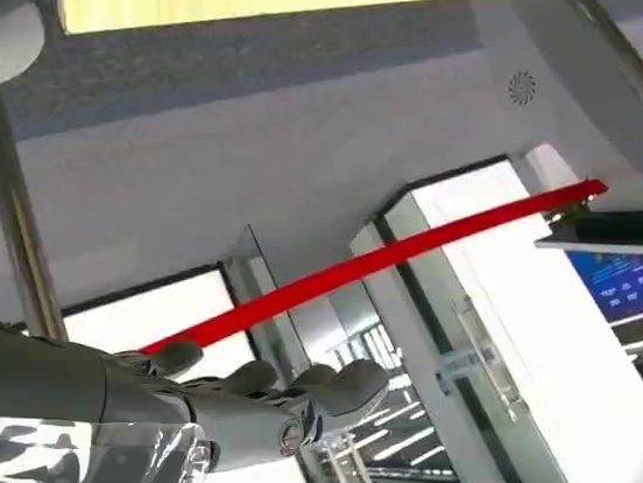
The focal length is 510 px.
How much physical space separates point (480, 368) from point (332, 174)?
1852mm

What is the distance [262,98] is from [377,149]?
1.157m

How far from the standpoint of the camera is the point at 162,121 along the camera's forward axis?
1775 millimetres

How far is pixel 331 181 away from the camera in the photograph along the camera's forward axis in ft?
10.188

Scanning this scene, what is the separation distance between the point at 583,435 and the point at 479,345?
35.06 inches

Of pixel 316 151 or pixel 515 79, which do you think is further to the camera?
pixel 316 151

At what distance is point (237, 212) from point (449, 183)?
185.5 centimetres

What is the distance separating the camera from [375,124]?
2624 millimetres

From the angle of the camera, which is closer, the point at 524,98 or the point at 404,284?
the point at 524,98

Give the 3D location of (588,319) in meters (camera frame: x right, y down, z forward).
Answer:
(2.013, 0.593, 4.056)

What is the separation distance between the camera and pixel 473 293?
3683 millimetres

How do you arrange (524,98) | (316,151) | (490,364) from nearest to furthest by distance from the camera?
(524,98), (316,151), (490,364)

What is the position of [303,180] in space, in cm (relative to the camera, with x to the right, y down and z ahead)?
(-11.0, -34.5, 287.7)

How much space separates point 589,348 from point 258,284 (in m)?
2.505

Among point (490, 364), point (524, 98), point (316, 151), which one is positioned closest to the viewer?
point (524, 98)

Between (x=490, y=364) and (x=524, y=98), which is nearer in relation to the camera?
(x=524, y=98)

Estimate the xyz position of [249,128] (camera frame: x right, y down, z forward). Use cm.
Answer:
(-30.3, -46.9, 209.5)

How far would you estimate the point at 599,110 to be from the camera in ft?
4.481

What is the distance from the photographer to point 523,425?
3599 mm

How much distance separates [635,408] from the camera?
3.914 m

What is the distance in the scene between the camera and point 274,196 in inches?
114.58

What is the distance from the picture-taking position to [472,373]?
386.7 centimetres

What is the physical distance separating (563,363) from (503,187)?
4.596 ft
